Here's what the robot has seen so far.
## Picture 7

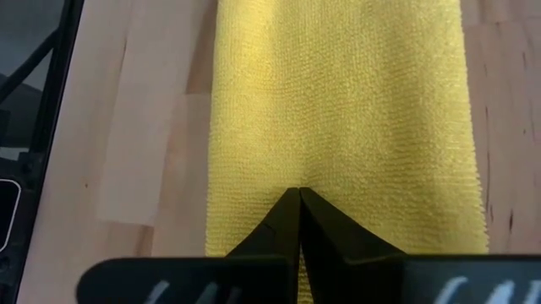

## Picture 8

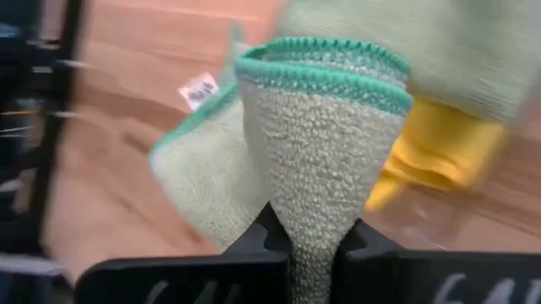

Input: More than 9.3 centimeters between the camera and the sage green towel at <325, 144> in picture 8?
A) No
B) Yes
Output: A)
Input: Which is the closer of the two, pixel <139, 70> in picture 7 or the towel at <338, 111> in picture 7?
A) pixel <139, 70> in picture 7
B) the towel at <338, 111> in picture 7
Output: B)
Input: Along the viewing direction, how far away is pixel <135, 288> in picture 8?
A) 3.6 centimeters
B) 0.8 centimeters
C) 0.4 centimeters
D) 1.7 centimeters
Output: A)
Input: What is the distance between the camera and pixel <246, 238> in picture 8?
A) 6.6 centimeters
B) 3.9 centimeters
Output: A)
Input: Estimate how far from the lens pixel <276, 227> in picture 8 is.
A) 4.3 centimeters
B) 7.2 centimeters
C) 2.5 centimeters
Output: B)
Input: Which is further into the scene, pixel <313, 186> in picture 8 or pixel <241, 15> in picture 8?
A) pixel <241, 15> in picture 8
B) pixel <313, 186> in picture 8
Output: A)
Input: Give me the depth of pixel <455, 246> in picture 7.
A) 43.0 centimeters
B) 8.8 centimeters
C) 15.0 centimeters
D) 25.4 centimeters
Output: B)
